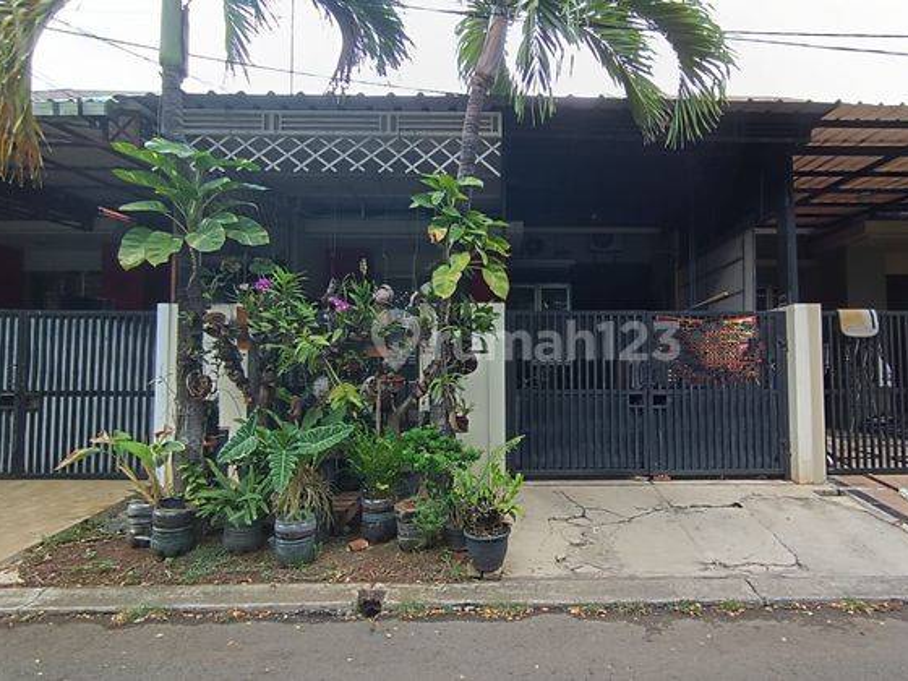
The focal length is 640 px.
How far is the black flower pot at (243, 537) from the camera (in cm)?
478.5
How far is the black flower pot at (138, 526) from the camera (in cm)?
492.2
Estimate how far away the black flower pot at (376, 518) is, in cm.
503.9
